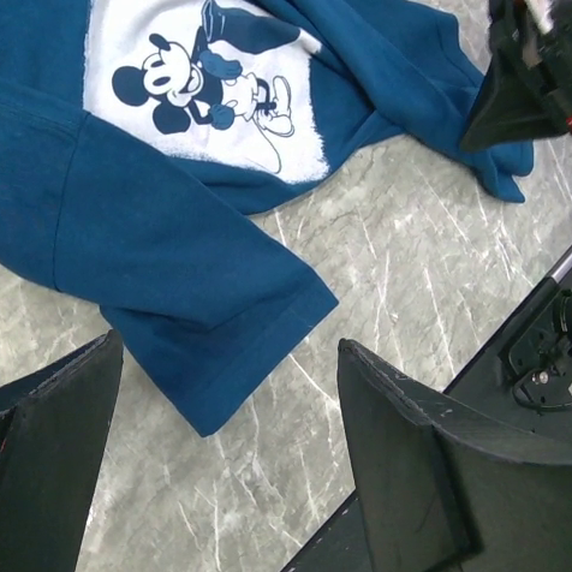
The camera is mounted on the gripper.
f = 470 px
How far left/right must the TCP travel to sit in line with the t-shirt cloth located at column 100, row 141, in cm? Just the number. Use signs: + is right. -7.9
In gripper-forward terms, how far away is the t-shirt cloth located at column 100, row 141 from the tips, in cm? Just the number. 15.2
